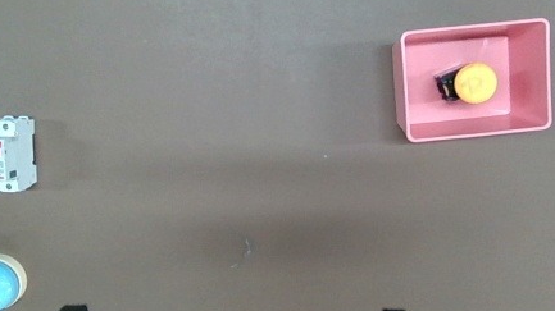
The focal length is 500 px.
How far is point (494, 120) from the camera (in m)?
0.532
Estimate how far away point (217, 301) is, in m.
0.587
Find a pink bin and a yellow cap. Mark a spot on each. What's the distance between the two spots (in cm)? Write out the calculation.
Pink bin: at (513, 49), depth ≈ 53.5 cm
Yellow cap: at (476, 81), depth ≈ 47.0 cm
Offset across the image ≈ 8.0 cm
Depth offset = 53.5 - 47.0 = 6.5 cm
Distance = √(offset across the image² + depth offset²) = √(8.0² + 6.5²) = 10.3 cm
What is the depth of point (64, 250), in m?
0.578
